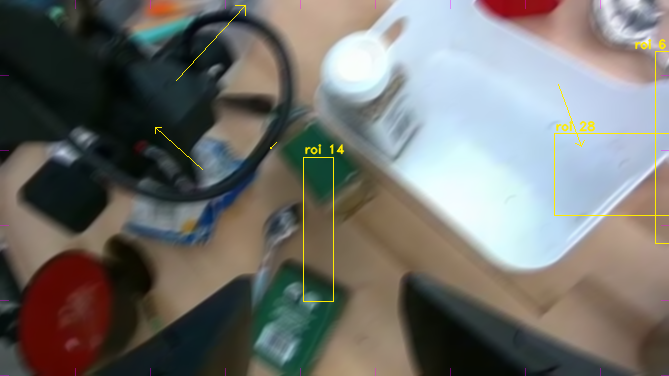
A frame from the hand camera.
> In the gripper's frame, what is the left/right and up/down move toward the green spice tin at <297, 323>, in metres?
left by 0.011; down by 0.128
